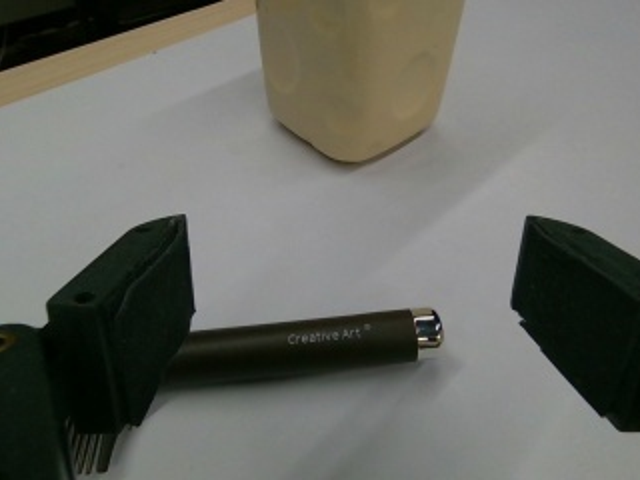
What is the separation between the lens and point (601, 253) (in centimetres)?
8.0

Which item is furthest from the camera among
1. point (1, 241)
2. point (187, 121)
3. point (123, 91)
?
point (123, 91)

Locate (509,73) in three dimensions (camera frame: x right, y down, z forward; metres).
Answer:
(0.135, -0.119, 0.305)

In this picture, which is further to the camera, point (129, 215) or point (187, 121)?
point (187, 121)

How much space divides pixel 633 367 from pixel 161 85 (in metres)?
0.30

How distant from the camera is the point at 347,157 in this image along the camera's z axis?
0.23 metres

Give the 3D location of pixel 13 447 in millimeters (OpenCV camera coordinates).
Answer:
(-35, 23, 49)

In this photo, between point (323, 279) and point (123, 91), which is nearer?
point (323, 279)

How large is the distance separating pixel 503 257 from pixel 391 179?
7.0cm

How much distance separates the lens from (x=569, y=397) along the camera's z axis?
0.15 m

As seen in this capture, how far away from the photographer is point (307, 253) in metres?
0.20

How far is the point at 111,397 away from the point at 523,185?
0.717 ft

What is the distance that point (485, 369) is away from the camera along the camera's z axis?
161 mm

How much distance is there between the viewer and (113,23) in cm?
95.2

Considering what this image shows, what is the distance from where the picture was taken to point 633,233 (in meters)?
0.20

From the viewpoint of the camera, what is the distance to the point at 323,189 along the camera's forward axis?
22.6cm

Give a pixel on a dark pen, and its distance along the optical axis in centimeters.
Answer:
(303, 347), 14.8 centimeters

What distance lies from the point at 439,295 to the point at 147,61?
0.27 metres
